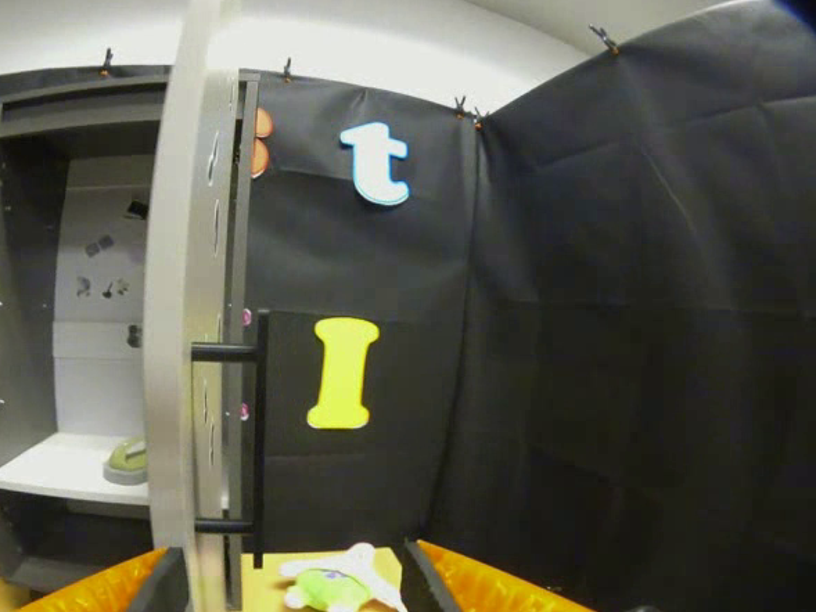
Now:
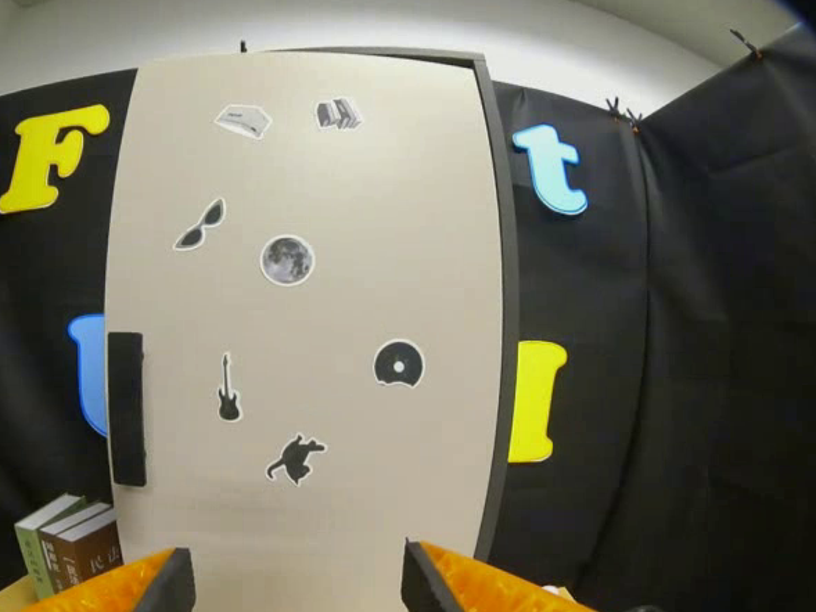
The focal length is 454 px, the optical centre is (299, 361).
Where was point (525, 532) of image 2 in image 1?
[345, 494]
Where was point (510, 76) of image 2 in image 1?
[355, 77]
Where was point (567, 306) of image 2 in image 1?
[379, 288]
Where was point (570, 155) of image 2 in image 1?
[398, 150]
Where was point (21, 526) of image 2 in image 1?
out of view
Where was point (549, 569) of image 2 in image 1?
[381, 531]
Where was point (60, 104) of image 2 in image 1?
out of view
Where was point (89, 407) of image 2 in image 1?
out of view
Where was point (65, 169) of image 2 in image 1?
out of view
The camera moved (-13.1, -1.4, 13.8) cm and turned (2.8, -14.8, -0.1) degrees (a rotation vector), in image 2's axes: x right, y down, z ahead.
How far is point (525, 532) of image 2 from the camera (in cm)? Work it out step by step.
In image 1: (345, 494)
Lens distortion: too large to triangulate
Depth ≈ 97.2 cm
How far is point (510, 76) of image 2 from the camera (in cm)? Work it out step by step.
In image 1: (355, 77)
Lens distortion: too large to triangulate
Depth ≈ 87.7 cm
